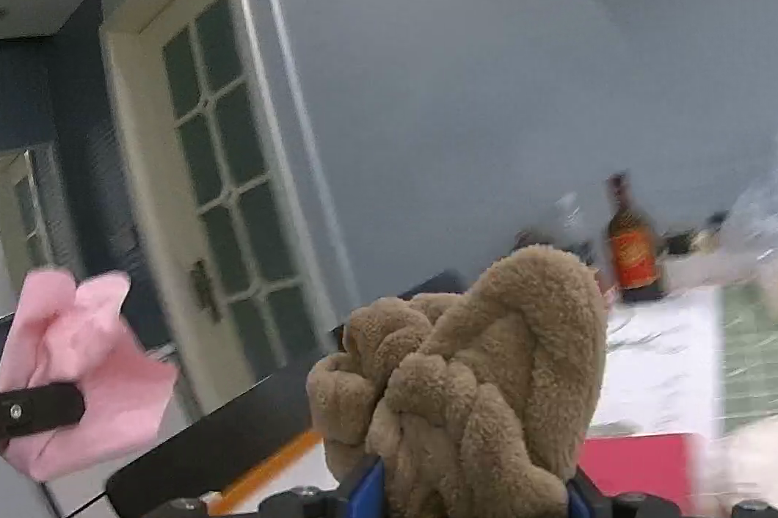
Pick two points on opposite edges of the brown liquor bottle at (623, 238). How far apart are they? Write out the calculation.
True span ≈ 9.1 cm
Edges: (607, 241), (653, 233)
Span in pixels = √((653 - 607)² + (241 - 233)²) = 47 px
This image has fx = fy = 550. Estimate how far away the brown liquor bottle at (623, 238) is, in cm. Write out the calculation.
Distance = focal length · true span / span in pixels = 550 · 9.1 / 47 = 106.5 cm
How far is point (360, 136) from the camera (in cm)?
134.5
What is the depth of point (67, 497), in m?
1.36
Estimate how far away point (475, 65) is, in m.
1.17
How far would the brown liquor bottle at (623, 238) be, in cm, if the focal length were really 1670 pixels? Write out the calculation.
Distance = focal length · true span / span in pixels = 1670 · 9.1 / 47 = 323.3 cm
